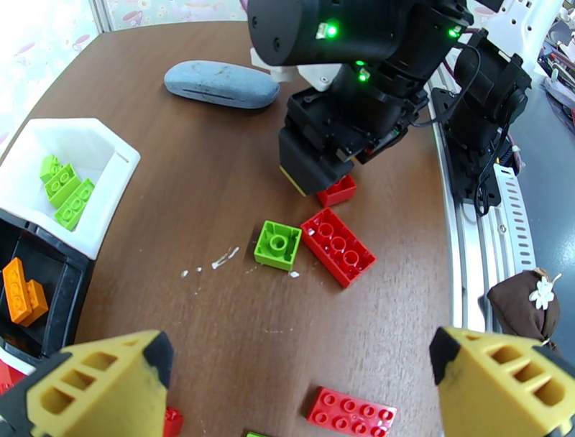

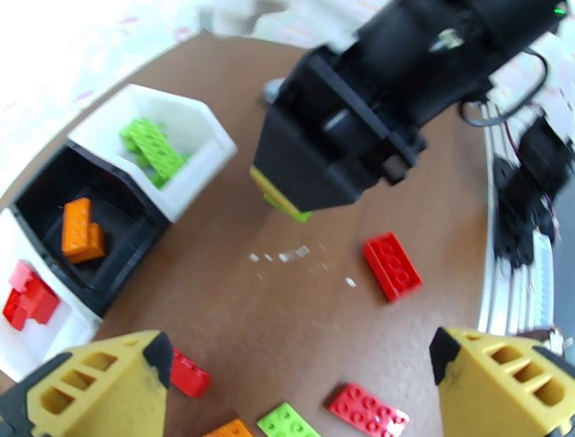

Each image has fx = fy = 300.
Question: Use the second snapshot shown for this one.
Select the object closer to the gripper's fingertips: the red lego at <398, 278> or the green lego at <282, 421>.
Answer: The green lego

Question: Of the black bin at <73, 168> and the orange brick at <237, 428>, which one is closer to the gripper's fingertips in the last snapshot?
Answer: The orange brick

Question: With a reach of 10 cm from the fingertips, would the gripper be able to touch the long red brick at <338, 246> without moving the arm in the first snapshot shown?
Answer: Nope

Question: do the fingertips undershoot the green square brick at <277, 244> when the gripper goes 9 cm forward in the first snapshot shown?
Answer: Yep

